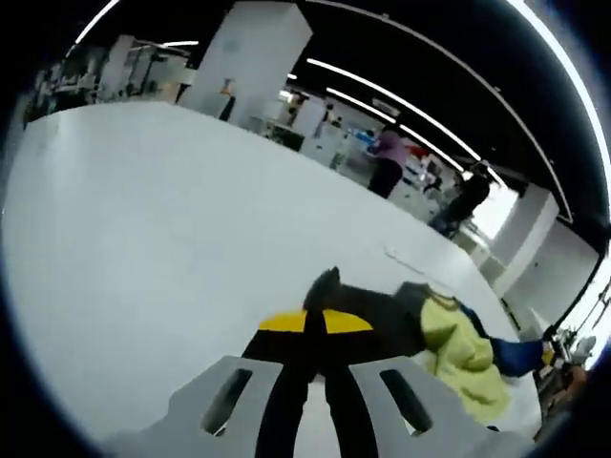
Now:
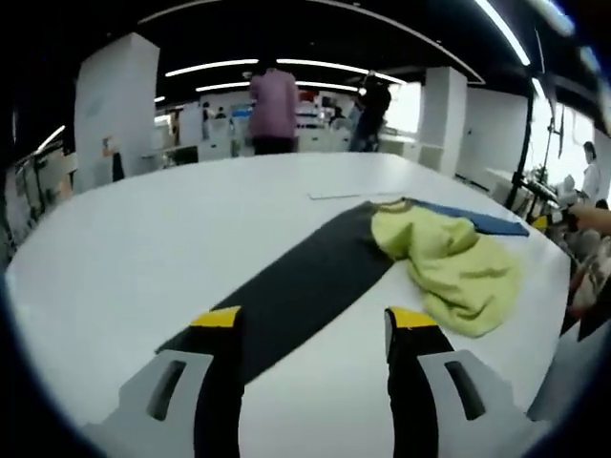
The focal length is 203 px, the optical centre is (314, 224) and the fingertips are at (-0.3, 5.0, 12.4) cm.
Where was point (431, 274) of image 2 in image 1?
[444, 375]
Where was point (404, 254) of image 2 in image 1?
[435, 347]
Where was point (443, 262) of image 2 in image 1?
[456, 371]
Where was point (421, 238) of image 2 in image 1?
[455, 342]
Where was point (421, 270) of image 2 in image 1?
[439, 368]
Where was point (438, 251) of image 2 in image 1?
[459, 360]
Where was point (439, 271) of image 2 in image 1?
[450, 376]
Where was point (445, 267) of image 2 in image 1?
[455, 376]
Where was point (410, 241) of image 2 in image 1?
[446, 341]
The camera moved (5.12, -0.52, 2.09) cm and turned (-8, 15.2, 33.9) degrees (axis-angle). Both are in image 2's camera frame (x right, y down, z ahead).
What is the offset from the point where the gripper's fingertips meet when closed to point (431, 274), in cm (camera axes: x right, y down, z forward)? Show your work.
Same point in image 1: (444, 375)
Lens distortion: too large to triangulate
Estimated depth ≈ 22.3 cm
Right of the camera ≈ 15.1 cm
Down from the camera ≈ 6.4 cm
From the fingertips = (right, down, depth) − fingertips = (15.1, 6.4, 22.3) − (-0.3, 5.0, 12.4) = (15.4, 1.4, 9.9) cm
Would closing now pinch that exact spot? no
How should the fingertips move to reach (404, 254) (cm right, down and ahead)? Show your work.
Same point in image 1: (435, 347)
Lens distortion: too large to triangulate
Estimated depth ≈ 28.1 cm
Right of the camera ≈ 13.5 cm
Down from the camera ≈ 4.5 cm
From the fingertips = (right, down, depth) − fingertips = (13.5, 4.5, 28.1) − (-0.3, 5.0, 12.4) = (13.8, -0.5, 15.7) cm
Would closing now pinch that exact spot? no
